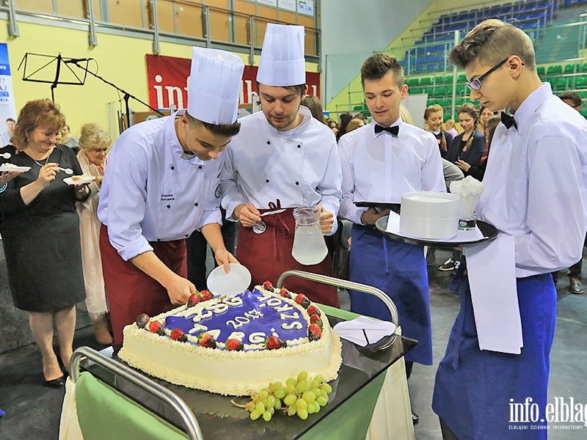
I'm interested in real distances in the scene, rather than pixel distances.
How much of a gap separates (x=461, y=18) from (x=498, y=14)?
1.24 meters

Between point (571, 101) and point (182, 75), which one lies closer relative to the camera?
point (571, 101)

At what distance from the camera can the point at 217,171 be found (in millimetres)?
1762

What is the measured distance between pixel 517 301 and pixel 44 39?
6308 millimetres

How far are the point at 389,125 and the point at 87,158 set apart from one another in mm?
2188

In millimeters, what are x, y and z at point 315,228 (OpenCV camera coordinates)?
(80, 30, 1575)

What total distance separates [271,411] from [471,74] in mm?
1079

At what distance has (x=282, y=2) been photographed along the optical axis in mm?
9478

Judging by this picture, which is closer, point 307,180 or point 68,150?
point 307,180

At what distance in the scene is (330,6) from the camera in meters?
10.7

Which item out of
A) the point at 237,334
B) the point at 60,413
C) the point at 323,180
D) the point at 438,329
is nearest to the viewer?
the point at 237,334

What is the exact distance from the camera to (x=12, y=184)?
7.84ft

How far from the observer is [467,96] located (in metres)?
9.14

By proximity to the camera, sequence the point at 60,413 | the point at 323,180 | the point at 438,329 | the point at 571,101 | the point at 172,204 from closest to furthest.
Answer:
the point at 172,204
the point at 323,180
the point at 60,413
the point at 438,329
the point at 571,101

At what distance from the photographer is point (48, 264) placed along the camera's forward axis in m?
2.48

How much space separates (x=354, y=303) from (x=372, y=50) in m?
11.5

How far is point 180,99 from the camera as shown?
756 centimetres

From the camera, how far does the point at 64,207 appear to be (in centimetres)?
256

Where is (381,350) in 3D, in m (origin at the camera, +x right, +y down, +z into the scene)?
(0.27, 0.40, 1.36)

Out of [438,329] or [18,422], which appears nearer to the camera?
[18,422]

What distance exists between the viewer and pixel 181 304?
5.37 ft

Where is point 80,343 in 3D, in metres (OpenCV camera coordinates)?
(-1.51, 0.88, 3.15)

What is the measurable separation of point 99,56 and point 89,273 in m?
4.45
